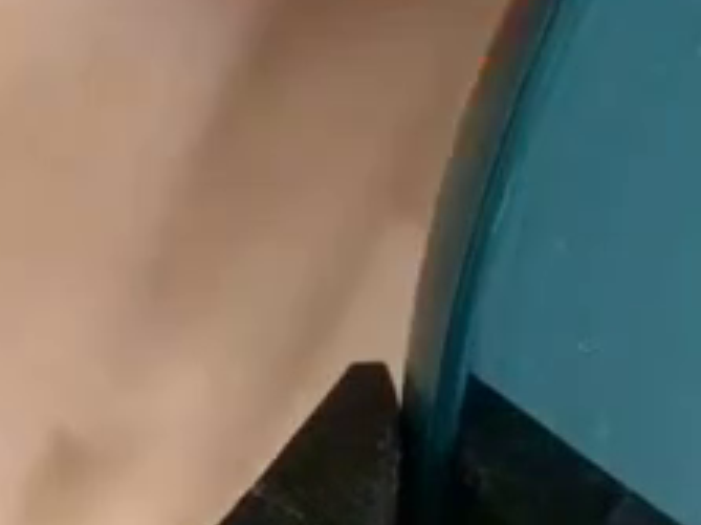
What depth does the camera see the surface at <99, 149> at?
(1) 22 cm
(2) 11 cm
(3) 43 cm
(4) 87 cm
(1)
Does the camera see the surface at <473, 473> at a greater distance than the surface at <95, 429>?
(1) No
(2) Yes
(1)
Camera distance of the surface at <89, 303>?
(1) 14 cm
(2) 9 cm
(3) 6 cm
(4) 22 cm
(4)
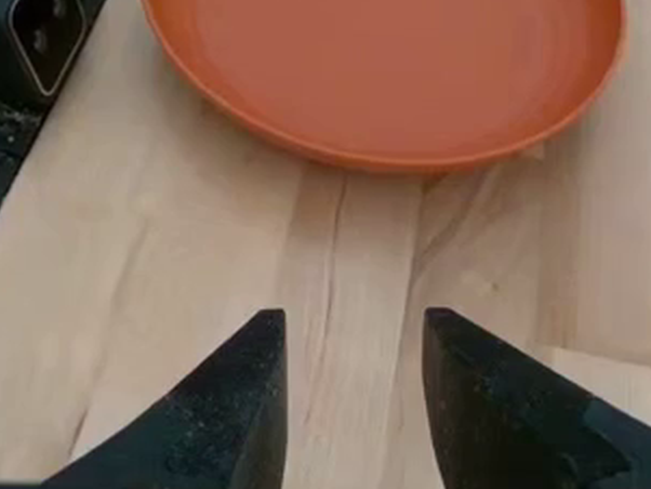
What depth does the camera see the surface at <100, 117> at?
(1) 54 cm
(2) 38 cm
(3) 18 cm
(4) 26 cm
(4)
Camera distance of the surface at <572, 14>?
(1) 44 cm
(2) 29 cm
(2)
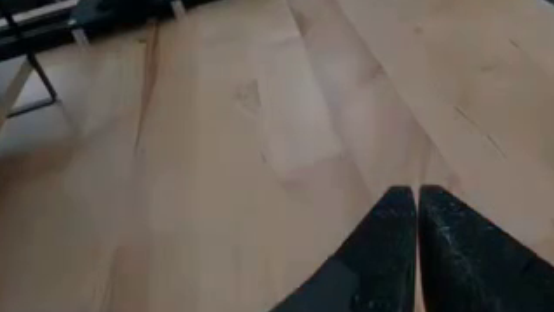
What depth does the camera see the surface at <211, 175> at?
(1) 37 cm
(2) 21 cm
(3) 65 cm
(1)
Camera distance of the surface at <455, 51>?
(1) 429 cm
(2) 40 cm
(3) 89 cm
(4) 195 cm
(2)
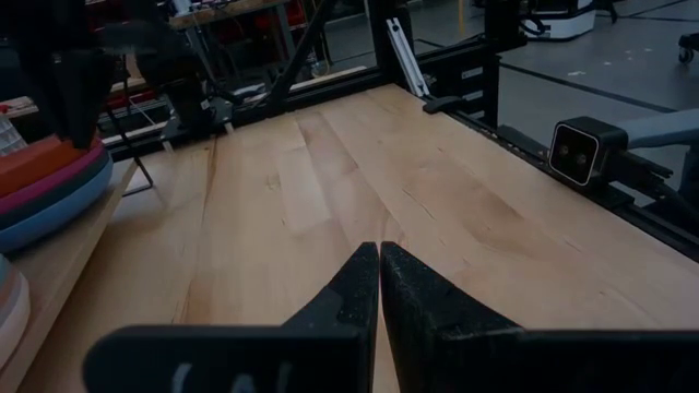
What depth does the camera see the surface at <489, 108> at?
(1) 132 cm
(2) 444 cm
(3) 242 cm
(4) 72 cm
(4)
Camera distance of the surface at <315, 102>?
(1) 17 cm
(2) 65 cm
(3) 33 cm
(4) 127 cm
(2)
